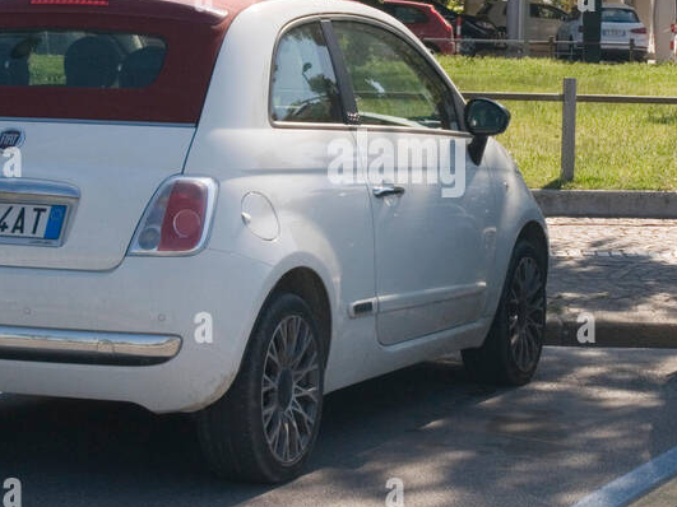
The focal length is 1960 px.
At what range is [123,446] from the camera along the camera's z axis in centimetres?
763

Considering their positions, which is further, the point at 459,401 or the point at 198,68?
the point at 459,401

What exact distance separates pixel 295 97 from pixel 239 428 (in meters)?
1.33

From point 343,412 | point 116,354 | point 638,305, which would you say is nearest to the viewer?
point 116,354

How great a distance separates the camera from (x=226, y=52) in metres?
6.93

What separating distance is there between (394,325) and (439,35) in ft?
130

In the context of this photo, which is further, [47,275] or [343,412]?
[343,412]

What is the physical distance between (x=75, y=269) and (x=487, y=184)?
2750 mm

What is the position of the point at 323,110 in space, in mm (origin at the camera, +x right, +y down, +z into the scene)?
(-58, -550, 7494)

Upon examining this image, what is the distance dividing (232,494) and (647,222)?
875 centimetres

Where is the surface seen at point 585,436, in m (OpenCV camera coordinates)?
(1.02, 0.75, 8.03)

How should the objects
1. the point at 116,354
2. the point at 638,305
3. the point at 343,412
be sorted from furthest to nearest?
the point at 638,305
the point at 343,412
the point at 116,354

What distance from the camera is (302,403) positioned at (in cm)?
707

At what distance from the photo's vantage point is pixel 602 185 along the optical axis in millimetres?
16154

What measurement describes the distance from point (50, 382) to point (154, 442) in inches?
47.0

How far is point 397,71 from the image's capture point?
8360 mm

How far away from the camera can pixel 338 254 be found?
285 inches

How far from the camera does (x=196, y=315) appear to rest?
6446 mm

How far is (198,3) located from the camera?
708 centimetres

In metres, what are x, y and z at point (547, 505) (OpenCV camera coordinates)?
(0.73, 0.88, 6.80)

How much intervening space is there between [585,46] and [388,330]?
46602 mm

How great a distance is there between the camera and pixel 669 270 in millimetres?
12360

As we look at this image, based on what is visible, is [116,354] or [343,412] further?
[343,412]
